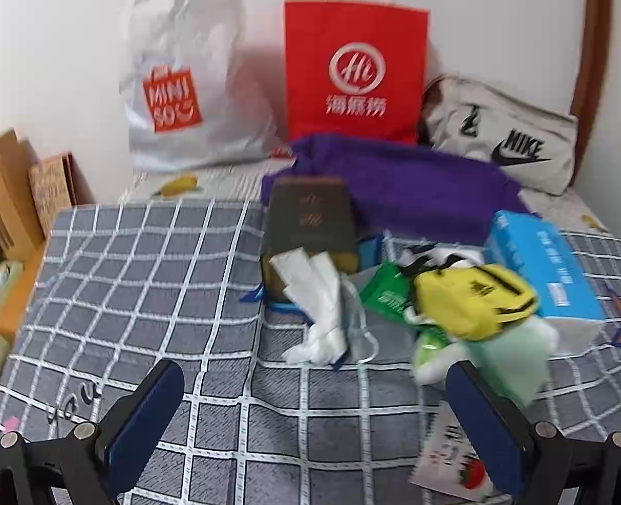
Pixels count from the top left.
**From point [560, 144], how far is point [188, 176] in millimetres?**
688 millimeters

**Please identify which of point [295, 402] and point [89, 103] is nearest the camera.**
Point [295, 402]

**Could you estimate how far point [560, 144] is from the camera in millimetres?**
445 millimeters

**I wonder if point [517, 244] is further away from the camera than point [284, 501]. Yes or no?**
Yes

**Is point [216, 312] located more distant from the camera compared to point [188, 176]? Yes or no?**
No

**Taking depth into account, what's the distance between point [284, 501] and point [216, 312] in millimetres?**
168 millimeters

